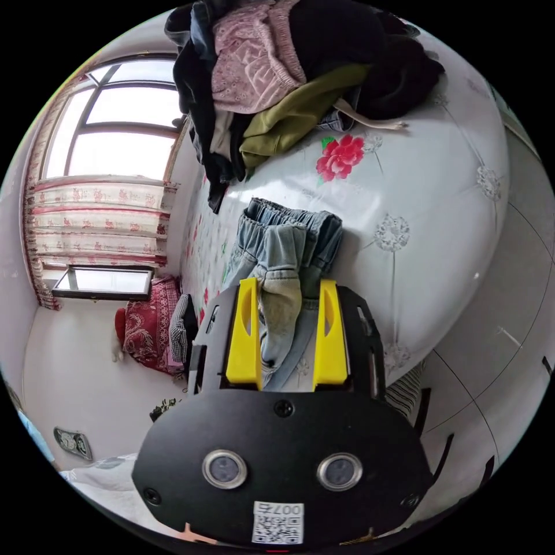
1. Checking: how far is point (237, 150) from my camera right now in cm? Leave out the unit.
25.6
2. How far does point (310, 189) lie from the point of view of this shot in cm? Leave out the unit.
17.4
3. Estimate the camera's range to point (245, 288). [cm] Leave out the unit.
10.5
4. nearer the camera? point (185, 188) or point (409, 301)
point (409, 301)
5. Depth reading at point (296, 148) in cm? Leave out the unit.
19.5
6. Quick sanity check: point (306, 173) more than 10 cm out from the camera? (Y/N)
Y
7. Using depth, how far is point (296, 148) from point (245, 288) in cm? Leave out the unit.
23.1
